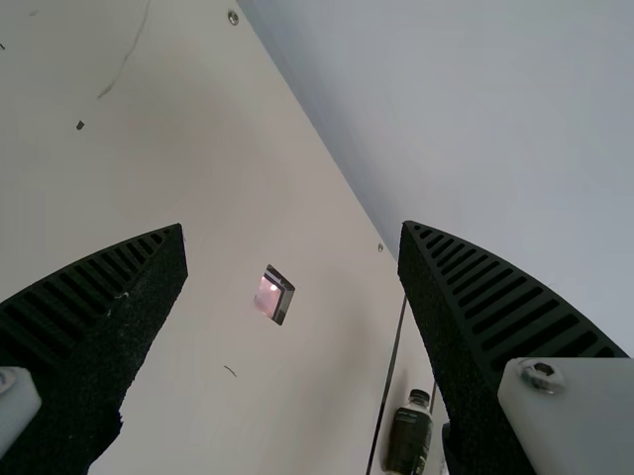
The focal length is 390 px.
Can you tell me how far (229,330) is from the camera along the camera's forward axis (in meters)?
0.397

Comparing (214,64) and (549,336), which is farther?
(214,64)

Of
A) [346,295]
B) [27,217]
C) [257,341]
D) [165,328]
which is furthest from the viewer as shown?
[346,295]

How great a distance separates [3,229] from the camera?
23.7 centimetres

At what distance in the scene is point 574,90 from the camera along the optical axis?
42.9cm

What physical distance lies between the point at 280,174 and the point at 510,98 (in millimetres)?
289

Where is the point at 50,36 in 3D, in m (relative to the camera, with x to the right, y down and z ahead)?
(-0.181, -0.132, 0.259)

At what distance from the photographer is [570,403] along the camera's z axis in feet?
0.206

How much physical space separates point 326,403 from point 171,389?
0.880 feet

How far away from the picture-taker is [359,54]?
1.497ft

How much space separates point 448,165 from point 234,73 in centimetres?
32.9

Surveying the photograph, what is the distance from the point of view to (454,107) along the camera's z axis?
1.602 feet

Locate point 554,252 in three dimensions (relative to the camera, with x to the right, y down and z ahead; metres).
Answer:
(0.386, 0.035, 0.624)

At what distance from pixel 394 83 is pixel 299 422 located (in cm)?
44.4

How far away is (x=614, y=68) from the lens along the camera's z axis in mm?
401

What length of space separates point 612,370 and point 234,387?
0.386 metres

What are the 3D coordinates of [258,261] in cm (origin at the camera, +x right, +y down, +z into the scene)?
(-6.6, 3.4, 43.4)

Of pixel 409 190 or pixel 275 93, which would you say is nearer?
pixel 275 93

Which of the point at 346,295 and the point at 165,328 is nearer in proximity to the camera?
the point at 165,328

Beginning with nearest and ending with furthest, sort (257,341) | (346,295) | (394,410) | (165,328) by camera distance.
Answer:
(165,328), (257,341), (346,295), (394,410)

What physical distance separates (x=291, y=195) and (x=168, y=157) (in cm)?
17.7

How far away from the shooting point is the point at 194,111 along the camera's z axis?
360 mm

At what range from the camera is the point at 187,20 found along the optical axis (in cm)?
35.1
